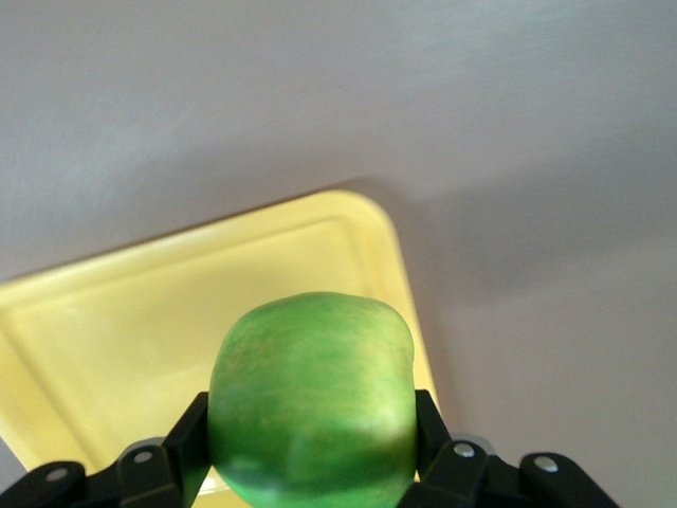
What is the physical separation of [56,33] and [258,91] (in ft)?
0.40

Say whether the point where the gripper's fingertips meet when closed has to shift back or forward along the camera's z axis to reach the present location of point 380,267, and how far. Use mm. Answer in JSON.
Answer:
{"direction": "forward", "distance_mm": 88}

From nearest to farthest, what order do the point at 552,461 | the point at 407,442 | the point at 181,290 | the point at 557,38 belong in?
the point at 552,461 → the point at 407,442 → the point at 557,38 → the point at 181,290

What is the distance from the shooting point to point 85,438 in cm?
32.8

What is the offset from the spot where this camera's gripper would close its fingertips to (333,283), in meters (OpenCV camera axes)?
(0.006, -0.041, 0.121)

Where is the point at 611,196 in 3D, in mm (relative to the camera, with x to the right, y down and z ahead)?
(175, -38, 262)

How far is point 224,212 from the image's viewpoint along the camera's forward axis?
0.28 m

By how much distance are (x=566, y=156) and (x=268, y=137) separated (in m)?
0.19

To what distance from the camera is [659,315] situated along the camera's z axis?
0.957 feet

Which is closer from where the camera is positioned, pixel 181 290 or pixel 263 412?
pixel 263 412

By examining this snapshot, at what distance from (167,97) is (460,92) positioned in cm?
17.8

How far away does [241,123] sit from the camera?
0.835 feet

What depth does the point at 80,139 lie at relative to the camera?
0.26m

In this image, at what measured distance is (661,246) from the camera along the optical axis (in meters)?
0.27

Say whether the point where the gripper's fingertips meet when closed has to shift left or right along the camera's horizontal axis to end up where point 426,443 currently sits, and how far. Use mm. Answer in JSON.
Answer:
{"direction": "right", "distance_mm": 36}

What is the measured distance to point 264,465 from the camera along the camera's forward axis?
11.5 cm

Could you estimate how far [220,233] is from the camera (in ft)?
0.82

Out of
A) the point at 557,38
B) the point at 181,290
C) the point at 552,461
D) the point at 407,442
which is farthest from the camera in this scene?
the point at 181,290

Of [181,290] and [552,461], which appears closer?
[552,461]

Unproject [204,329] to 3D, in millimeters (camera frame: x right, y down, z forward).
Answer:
(-102, 55, 304)

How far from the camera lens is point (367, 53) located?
9.35 inches

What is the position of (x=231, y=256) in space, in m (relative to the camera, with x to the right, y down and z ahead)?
(-0.075, 0.001, 0.280)

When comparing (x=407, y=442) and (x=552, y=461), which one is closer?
(x=552, y=461)

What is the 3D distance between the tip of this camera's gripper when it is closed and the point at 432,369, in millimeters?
175

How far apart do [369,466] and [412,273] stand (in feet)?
0.60

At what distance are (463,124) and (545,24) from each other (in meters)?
0.07

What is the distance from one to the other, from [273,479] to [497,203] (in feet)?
0.71
